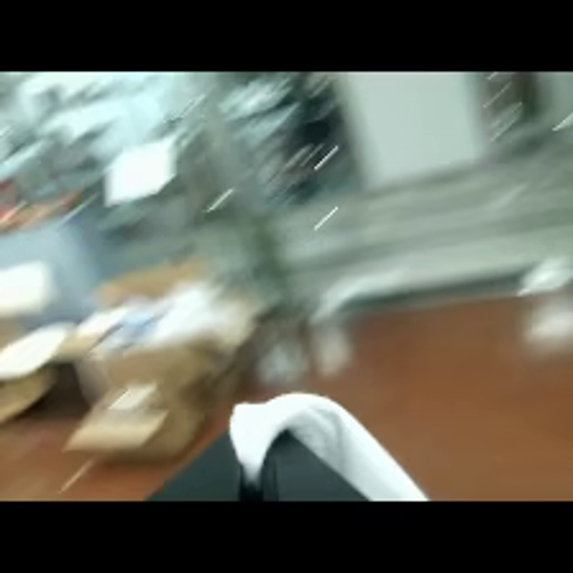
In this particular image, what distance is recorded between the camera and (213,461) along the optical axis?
6.15 inches

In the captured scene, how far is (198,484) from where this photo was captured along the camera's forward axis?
5.51 inches
